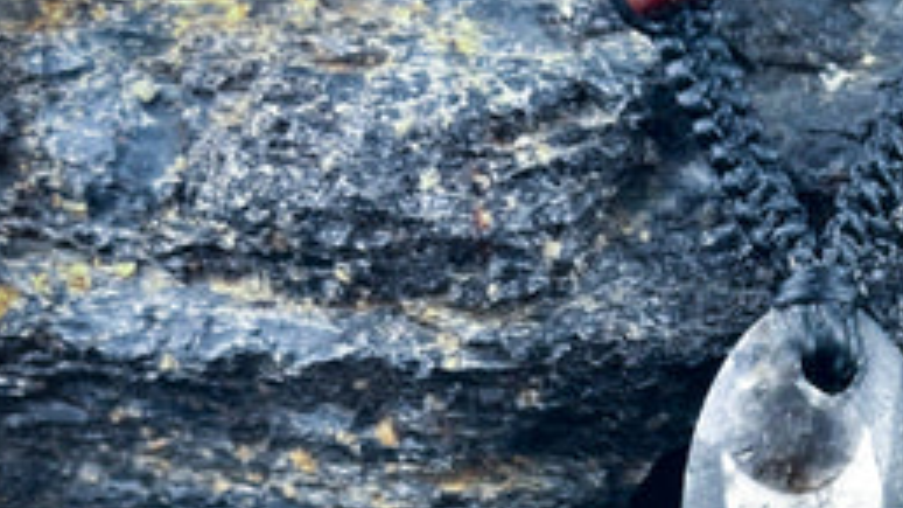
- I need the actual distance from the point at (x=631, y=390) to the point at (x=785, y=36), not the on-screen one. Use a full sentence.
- The actual distance between the point at (x=631, y=390) and the point at (x=785, y=36) is close to 2.8 cm.
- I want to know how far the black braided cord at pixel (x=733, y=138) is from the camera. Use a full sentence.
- The z-distance from the camera to the black braided cord at pixel (x=733, y=138) is 19.4 cm.
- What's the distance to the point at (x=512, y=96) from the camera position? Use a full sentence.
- The distance from the camera to the point at (x=512, y=96) is 19.8 cm.
